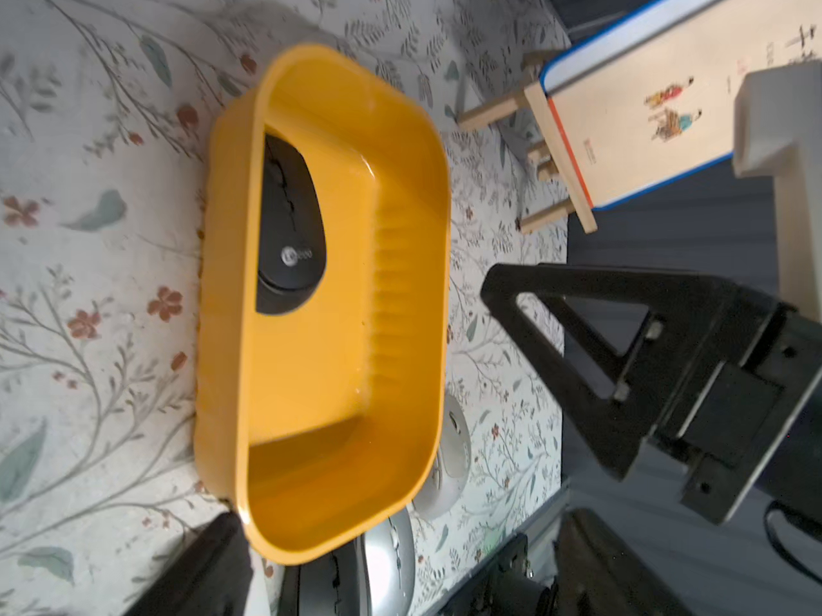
### Is the white mouse at (437,497) left or right of the robot hand?
right

### Gripper needs to go left or right to reach the black mouse at (291,220)?
left

### How far back from the lens is the black mouse at (291,220) (inches)?
around 9.5 in

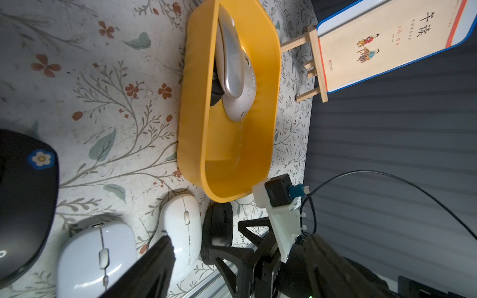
### Is the flower sticker at (40,158) left or right of the robot hand?
left

### Gripper needs to go left or right to reach the black mouse at (217,229)?
left

### How far back from the lens is the flower sticker at (40,158) (inches)?
around 4.4 in

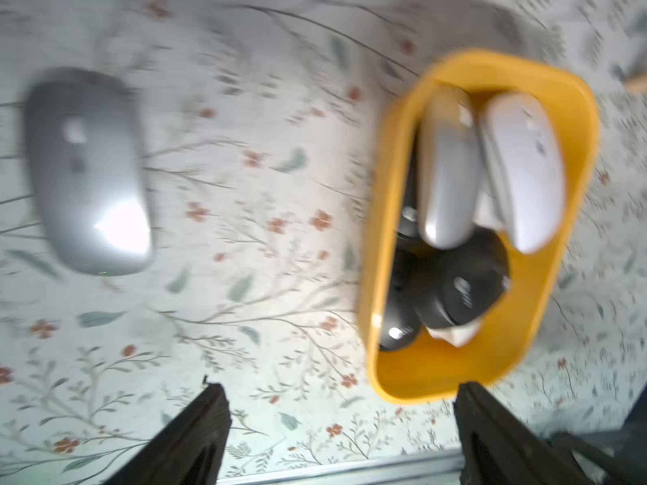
### Is the grey mouse at (80,122) left or right of the robot hand?
left

### How far back from the lens is the grey mouse at (80,122) (inches)?
around 5.8 in

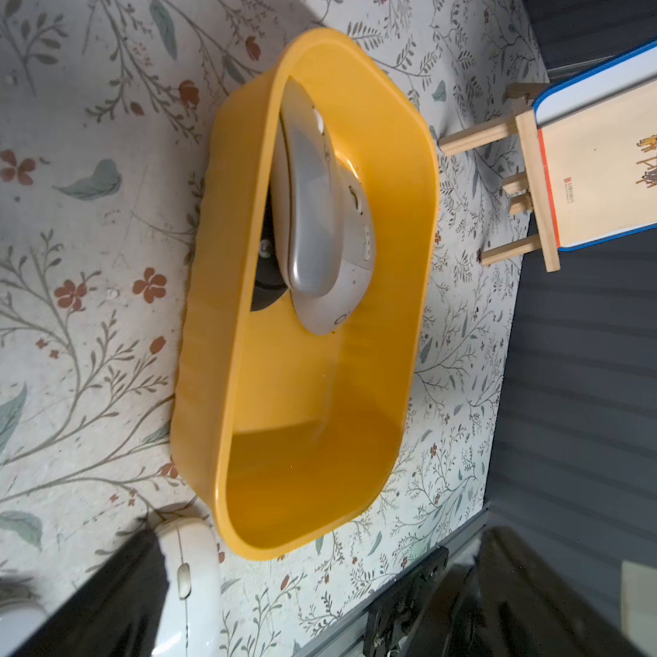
### Is the white mouse at (185,638) left or right of the robot hand?
left

### How far back from the lens is the white mouse at (185,638) (inches)?
around 8.0 in

